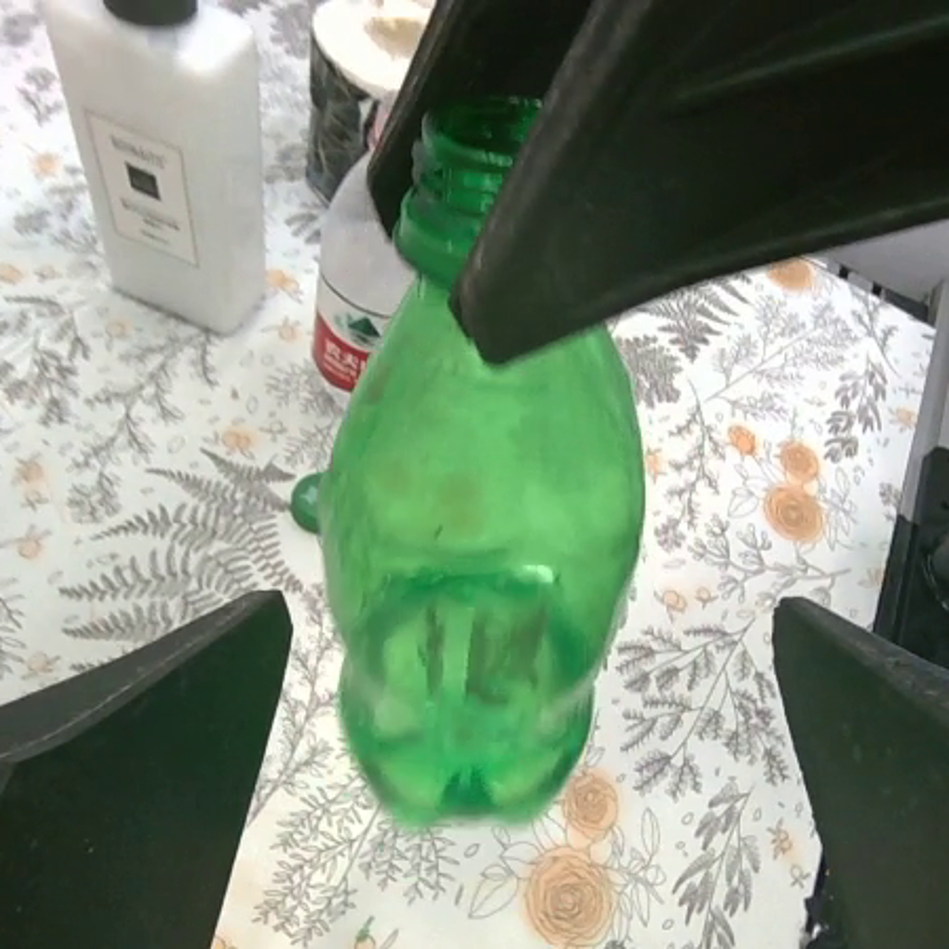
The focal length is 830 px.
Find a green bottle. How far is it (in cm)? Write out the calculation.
Position in the image: (483, 490)
Endpoints: (329, 467), (641, 453)
Size in the image = √((641 − 329)² + (467 − 453)²) = 312 px
True size ≈ 5.4 cm
Distance from the camera = focal length × true size ÷ size in the image = 830 × 5.4 ÷ 312 = 14.4 cm
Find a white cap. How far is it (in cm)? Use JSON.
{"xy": [368, 36], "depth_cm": 45.8}
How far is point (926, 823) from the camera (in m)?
0.092
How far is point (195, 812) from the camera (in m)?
0.111
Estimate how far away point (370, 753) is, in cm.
17.6
